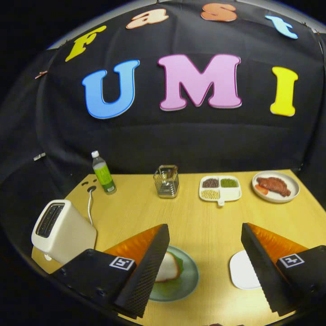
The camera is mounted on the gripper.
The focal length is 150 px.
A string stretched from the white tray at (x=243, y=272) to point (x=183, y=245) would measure 18.6 cm.
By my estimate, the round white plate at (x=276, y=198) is 38.7 cm from the camera.
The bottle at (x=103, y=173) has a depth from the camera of 61.6 cm.
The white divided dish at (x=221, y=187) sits 53.9 cm from the camera.
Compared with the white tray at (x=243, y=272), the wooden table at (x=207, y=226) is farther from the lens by 18.5 cm.
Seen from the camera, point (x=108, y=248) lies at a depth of 37.9 cm.
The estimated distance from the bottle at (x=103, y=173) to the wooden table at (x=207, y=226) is 48.1 cm.
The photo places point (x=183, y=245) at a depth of 35.6 cm.
